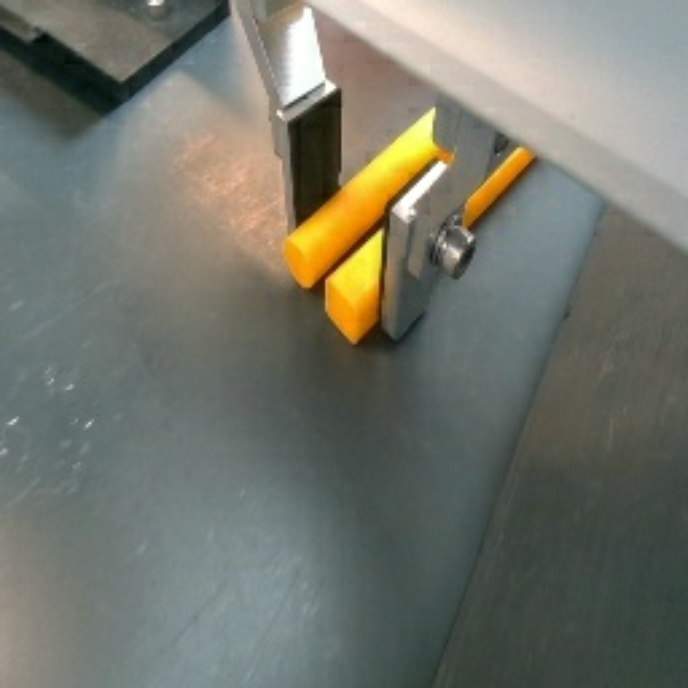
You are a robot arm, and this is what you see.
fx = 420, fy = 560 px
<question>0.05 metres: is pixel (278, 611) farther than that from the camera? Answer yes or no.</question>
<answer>Yes</answer>
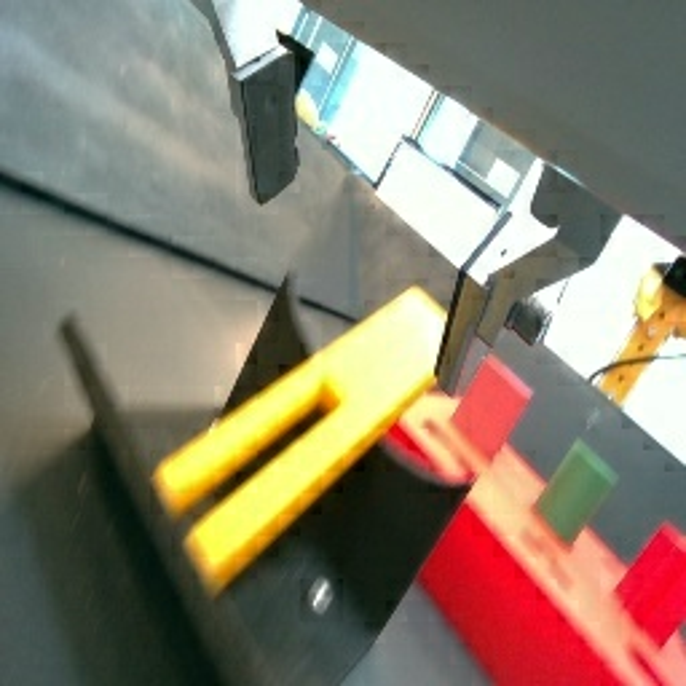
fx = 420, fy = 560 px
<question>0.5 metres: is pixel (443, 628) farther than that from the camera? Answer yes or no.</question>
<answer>No</answer>
